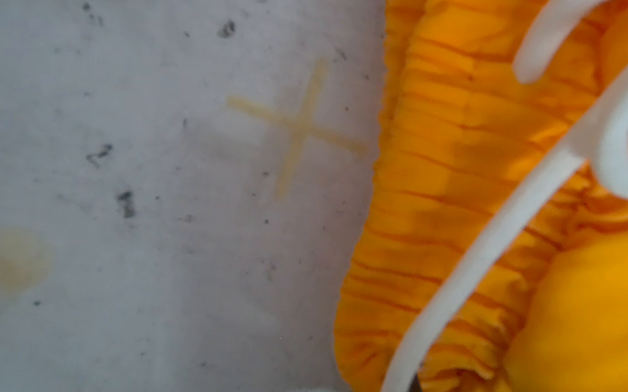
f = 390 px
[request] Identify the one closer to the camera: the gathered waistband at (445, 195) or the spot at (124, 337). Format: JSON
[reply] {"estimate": "gathered waistband at (445, 195)"}
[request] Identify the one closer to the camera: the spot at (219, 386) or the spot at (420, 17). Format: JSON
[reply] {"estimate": "spot at (420, 17)"}
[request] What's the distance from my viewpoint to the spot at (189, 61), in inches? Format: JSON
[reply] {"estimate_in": 3.5}
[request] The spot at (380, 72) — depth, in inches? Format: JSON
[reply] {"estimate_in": 3.6}
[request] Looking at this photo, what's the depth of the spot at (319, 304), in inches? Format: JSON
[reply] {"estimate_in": 4.0}
